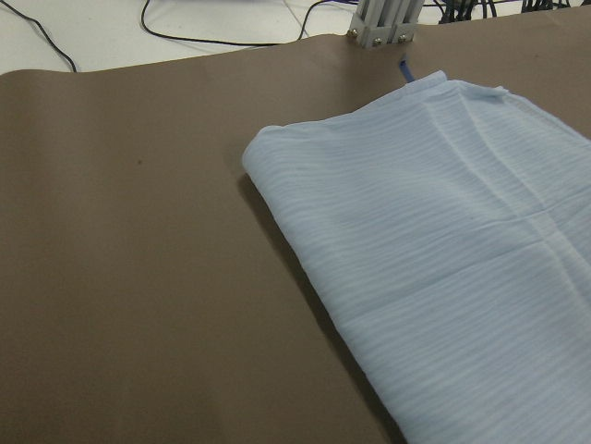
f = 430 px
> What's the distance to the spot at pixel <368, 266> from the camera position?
30.4 cm.
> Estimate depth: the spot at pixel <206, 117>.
37.3 cm.
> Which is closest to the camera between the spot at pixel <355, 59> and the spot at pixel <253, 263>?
The spot at pixel <253, 263>.
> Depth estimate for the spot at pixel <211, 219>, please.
31.7 cm.
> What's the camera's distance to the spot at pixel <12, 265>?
27.5 cm.
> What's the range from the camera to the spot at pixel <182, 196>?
32.4 cm.
